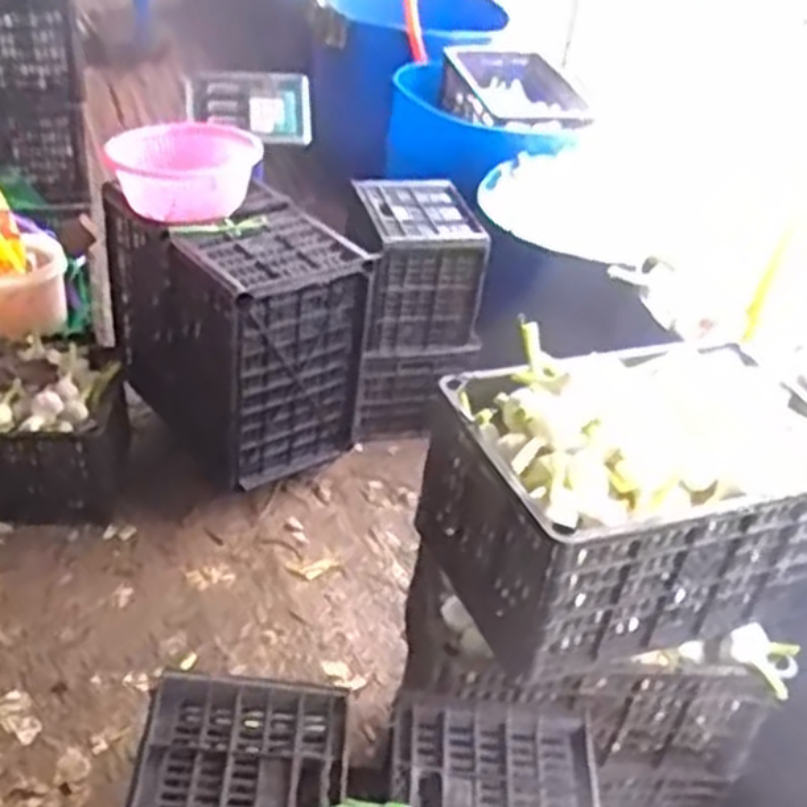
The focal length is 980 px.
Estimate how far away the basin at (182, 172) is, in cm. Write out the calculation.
Endpoints: (102, 158), (263, 158)
True size ≈ 28.6 cm
Apparent size = 263 - 102 = 161 px
Distance = focal length × true size / apparent size = 980 × 28.6 / 161 = 174.1 cm
